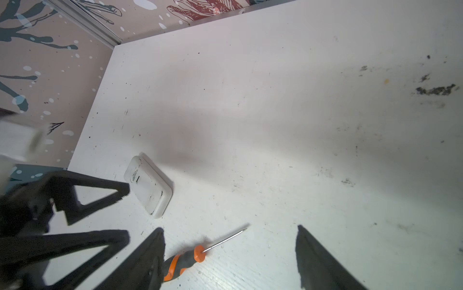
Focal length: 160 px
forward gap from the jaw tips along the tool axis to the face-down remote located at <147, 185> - 0.170 meters
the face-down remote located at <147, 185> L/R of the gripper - left
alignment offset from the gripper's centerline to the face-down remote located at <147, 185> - left: 0.148 meters and down: 0.111 meters
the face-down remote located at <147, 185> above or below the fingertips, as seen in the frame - above
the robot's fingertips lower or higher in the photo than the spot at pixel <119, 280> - higher
